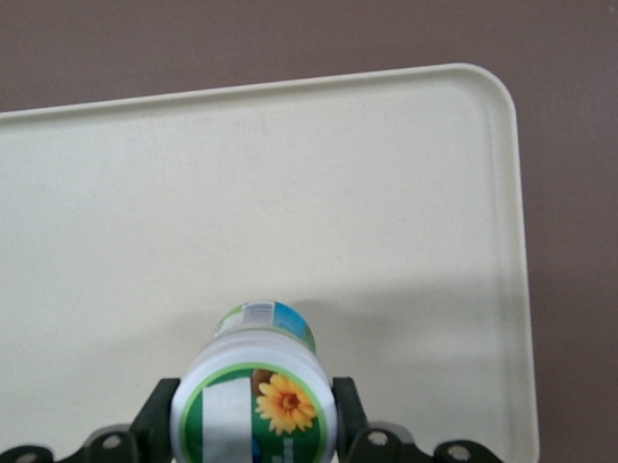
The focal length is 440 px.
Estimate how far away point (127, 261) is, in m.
0.275
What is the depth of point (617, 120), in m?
0.267
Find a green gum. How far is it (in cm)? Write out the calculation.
Pixel: (255, 429)
Opposite edges: (192, 363), (330, 458)
Size in pixels = sqrt((330 - 192)^2 + (458 - 363)^2) = 168 px
Real size: about 5.1 cm
Distance from the camera = focal length * real size / size in pixels = 440 * 5.1 / 168 = 13.4 cm
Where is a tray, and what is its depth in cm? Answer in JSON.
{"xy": [89, 233], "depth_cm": 27.5}
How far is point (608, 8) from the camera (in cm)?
26.4
